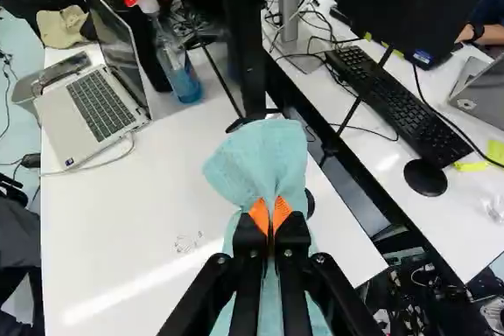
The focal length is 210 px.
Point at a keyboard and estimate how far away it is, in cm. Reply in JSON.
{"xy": [409, 116], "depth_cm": 50.6}
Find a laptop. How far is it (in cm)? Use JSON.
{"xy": [87, 112], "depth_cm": 55.9}
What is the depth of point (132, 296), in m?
0.370
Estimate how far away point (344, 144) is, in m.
0.507
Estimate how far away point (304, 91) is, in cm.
58.6
